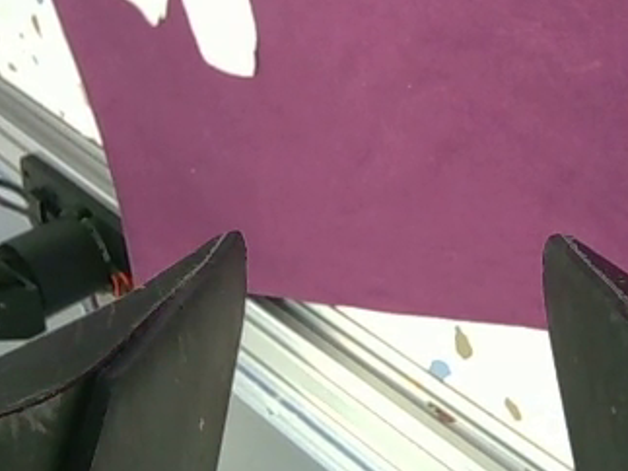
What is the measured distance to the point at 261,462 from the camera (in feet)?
1.856

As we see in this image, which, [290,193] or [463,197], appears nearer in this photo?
[463,197]

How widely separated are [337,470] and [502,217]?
24.2 centimetres

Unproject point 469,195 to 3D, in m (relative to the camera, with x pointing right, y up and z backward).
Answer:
(0.067, 0.017, -0.327)

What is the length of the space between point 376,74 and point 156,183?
0.705 ft

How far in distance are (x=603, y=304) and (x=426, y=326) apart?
284mm

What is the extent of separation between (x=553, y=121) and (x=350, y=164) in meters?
0.116

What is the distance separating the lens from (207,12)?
1.314 feet

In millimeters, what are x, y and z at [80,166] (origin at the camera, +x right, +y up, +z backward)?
(-171, 52, -584)

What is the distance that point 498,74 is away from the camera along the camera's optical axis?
0.952 feet

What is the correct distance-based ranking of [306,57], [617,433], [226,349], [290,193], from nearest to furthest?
1. [617,433]
2. [226,349]
3. [306,57]
4. [290,193]

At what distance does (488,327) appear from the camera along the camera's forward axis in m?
0.355

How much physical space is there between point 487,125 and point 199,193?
222 millimetres

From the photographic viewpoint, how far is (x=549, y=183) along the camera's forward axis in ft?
0.968

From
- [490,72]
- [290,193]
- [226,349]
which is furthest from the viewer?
[290,193]

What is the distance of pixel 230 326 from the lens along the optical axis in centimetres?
14.0

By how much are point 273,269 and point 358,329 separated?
0.208ft

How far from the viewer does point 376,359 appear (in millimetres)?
434

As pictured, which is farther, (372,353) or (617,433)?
(372,353)

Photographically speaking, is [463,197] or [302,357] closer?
[463,197]

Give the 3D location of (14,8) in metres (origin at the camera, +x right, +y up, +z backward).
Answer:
(-0.213, 0.162, -0.557)

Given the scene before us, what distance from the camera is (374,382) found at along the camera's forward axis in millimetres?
442

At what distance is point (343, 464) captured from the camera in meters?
0.488
